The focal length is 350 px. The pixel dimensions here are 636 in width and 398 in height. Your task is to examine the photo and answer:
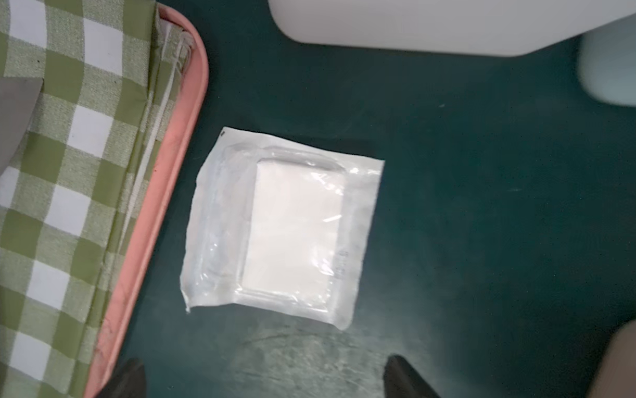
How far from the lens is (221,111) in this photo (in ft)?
0.660

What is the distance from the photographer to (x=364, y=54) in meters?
0.204

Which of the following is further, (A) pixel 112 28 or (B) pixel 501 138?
(B) pixel 501 138

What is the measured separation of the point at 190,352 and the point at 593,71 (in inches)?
10.59

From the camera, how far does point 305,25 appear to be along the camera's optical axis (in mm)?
166

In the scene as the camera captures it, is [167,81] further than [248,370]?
No

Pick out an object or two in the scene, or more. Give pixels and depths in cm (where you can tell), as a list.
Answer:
- folded green-and-white checked cloth (50, 185): 19.1 cm
- clear crinkly pouch (282, 228)

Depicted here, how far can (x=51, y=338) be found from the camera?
0.661 feet

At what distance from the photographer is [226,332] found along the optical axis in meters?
0.216

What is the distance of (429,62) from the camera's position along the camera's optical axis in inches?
8.14

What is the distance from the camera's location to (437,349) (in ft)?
0.739

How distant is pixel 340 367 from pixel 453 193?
11.8 centimetres

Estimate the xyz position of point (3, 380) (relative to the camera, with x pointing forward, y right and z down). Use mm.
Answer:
(203, -206, 112)

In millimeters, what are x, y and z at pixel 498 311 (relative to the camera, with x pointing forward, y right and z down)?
(225, 102, 60)

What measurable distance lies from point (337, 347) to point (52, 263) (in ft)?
0.601

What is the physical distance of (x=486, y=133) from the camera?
0.213 meters

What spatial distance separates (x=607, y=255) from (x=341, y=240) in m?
0.148
